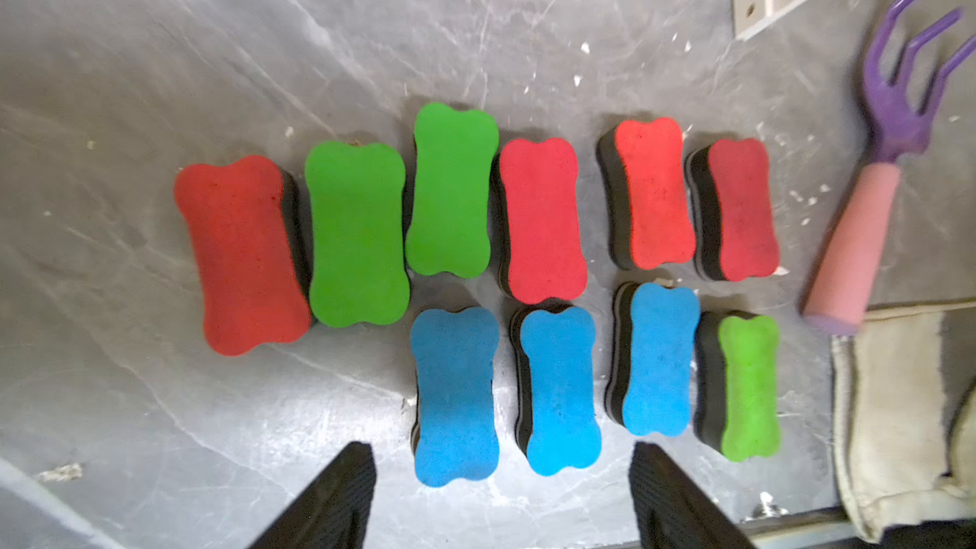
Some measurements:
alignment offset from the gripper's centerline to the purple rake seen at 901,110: 264mm to the right / 61mm up
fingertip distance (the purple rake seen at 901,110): 330mm
